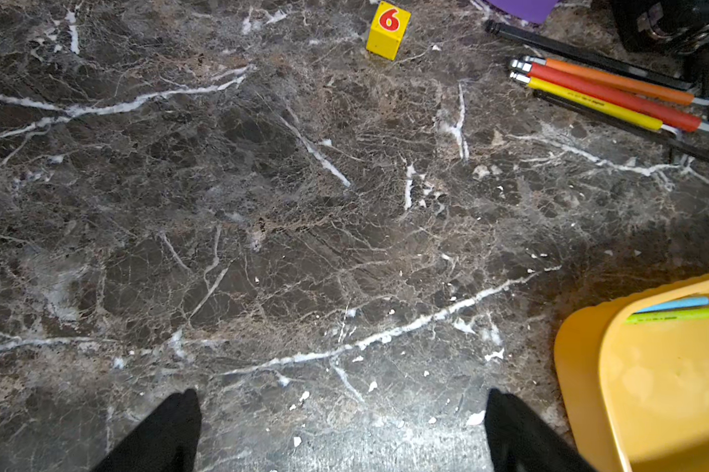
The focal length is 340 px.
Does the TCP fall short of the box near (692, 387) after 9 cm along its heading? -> Yes
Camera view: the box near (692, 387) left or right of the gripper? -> right
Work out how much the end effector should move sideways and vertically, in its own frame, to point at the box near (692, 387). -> 29.9 cm to the right; 16.8 cm down
